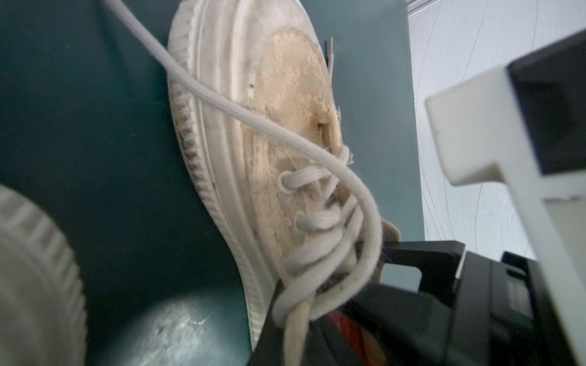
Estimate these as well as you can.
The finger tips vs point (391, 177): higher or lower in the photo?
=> lower
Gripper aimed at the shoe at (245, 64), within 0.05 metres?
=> no
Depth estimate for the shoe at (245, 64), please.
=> 0.083 metres
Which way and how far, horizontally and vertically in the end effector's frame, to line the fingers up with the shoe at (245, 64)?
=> 0.019 metres to the left, 0.089 metres up
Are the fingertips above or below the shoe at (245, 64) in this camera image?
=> below
